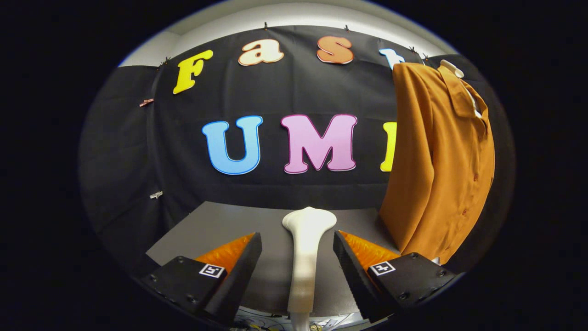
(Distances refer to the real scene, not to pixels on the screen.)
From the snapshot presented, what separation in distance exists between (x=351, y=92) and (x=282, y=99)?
342 millimetres

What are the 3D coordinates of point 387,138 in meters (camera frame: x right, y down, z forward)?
(0.487, -0.204, 0.685)

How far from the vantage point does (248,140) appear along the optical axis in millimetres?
687

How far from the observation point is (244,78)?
0.573 meters

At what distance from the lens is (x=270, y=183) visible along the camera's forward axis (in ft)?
2.489

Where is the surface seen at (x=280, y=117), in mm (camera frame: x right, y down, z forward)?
(-75, -286, 655)

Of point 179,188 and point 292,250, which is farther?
point 179,188

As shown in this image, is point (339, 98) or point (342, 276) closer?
point (342, 276)

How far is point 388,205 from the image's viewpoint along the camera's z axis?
271mm

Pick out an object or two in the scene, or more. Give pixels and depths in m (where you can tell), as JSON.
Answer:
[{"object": "white hanger", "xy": [452, 68]}, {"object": "orange shirt", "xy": [437, 156]}, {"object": "grey bench", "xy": [216, 225], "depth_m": 0.322}, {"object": "garment steamer", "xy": [305, 257]}]

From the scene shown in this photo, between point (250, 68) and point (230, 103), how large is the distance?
0.234 m

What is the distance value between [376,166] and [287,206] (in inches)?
21.30

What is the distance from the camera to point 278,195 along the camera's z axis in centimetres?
78.0

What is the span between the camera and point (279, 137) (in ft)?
2.248

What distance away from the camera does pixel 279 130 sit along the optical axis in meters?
0.675

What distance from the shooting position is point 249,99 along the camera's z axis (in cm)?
61.6

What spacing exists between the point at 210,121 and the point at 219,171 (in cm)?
31.1

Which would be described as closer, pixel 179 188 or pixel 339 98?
pixel 339 98
